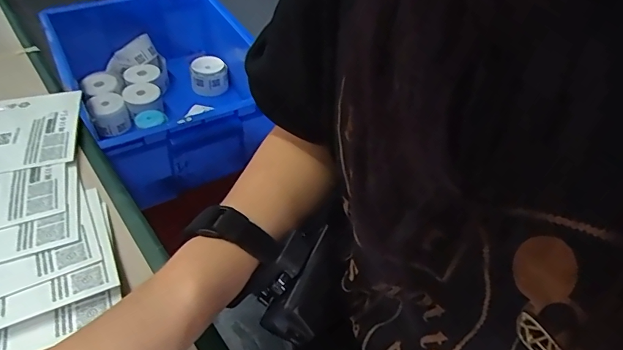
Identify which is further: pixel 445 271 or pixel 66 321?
pixel 66 321

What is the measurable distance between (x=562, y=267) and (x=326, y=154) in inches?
7.48

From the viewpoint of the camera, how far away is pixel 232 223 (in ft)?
0.841

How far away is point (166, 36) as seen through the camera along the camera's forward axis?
89.5cm

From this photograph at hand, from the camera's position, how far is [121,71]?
859 mm

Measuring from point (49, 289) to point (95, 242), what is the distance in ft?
0.129

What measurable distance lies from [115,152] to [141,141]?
35 millimetres

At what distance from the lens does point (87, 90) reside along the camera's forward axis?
809mm

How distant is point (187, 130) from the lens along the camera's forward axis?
2.007ft

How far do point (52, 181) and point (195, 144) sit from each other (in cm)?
30.6

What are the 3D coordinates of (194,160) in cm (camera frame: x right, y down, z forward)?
(-17.5, -2.2, 66.0)

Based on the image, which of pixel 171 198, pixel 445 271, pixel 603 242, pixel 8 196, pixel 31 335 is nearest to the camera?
pixel 603 242

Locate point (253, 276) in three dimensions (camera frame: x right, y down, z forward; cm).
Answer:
(-3.4, 6.0, 26.2)

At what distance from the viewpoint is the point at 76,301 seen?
25.3 cm

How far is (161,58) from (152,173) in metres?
0.343

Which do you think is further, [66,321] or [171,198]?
[171,198]

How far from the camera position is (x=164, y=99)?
0.846m

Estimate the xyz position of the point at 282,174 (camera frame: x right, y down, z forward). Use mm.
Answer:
(-21, -1, 315)

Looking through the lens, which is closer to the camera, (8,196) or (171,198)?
(8,196)

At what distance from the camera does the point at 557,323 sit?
0.153 m

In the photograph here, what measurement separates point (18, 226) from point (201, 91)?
0.606 m

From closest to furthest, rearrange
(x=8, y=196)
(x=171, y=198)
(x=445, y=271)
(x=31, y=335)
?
(x=445, y=271)
(x=31, y=335)
(x=8, y=196)
(x=171, y=198)

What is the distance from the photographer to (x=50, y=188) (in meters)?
0.319
